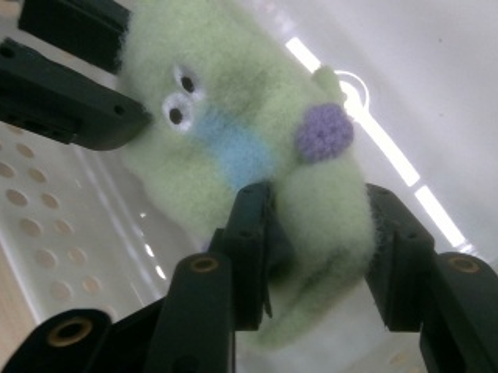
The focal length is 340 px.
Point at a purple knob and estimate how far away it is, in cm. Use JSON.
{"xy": [324, 132], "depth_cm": 9.5}
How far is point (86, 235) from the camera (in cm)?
16.1
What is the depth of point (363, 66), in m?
0.160
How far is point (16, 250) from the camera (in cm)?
12.6
